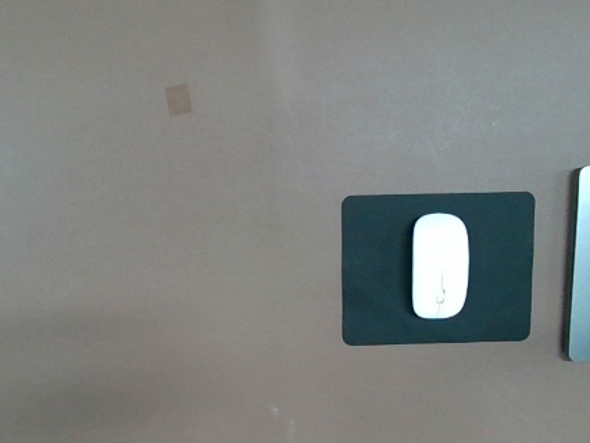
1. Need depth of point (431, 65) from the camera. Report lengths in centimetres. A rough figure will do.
58 centimetres.
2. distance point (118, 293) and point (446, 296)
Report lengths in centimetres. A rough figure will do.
35 centimetres.
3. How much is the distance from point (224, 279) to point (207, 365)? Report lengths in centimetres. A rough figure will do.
10 centimetres.
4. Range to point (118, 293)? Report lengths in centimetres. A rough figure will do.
56 centimetres.
